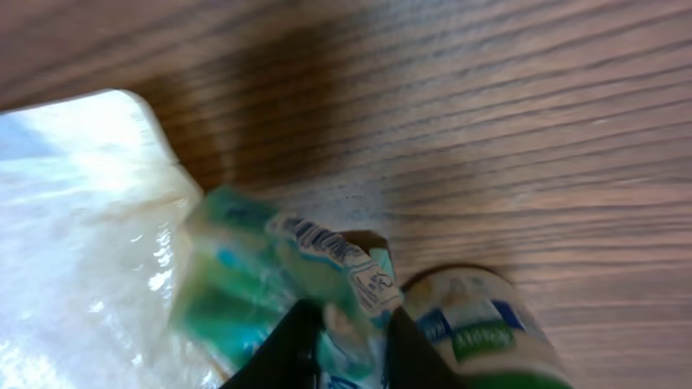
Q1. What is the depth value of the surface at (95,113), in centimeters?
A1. 11.1 cm

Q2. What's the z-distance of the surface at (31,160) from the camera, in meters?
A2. 0.128 m

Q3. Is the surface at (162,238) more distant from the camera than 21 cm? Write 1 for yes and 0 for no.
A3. 0

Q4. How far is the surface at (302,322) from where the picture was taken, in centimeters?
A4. 8.3 cm

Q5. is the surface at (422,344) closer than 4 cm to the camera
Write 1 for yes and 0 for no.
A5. 0

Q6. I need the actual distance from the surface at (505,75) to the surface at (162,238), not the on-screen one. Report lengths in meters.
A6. 0.148 m

